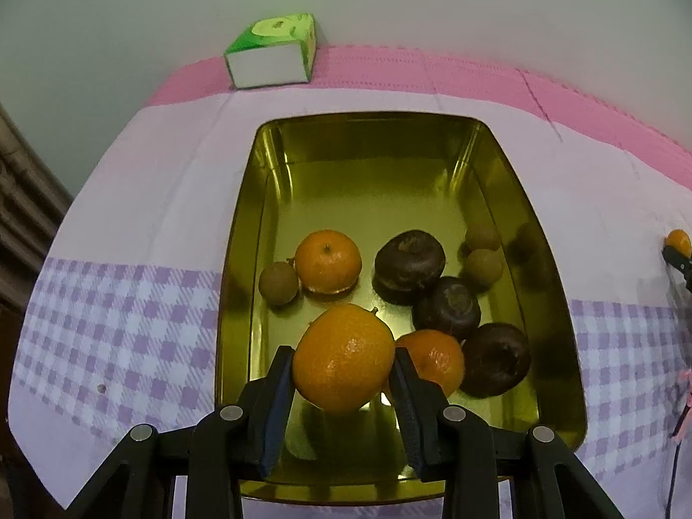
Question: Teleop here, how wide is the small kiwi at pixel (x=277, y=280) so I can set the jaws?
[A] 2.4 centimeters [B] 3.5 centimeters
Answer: A

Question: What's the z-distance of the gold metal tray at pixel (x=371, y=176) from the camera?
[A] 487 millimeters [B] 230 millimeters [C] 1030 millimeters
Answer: B

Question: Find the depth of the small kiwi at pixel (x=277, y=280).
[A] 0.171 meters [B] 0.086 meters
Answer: A

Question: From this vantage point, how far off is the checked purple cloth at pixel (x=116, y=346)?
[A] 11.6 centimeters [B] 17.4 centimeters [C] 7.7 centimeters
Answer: B

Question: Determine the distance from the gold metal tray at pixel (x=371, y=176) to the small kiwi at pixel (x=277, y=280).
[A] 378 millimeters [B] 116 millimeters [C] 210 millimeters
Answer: B

